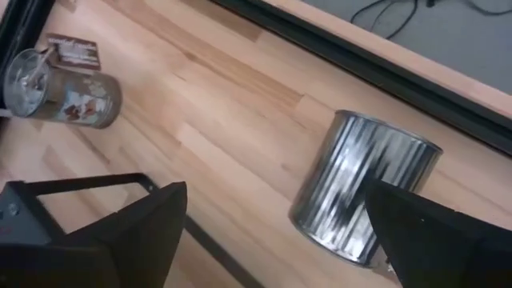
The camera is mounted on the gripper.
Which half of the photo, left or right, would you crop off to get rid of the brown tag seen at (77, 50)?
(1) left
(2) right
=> (1) left
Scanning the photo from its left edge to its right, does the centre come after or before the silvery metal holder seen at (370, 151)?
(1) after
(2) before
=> (2) before
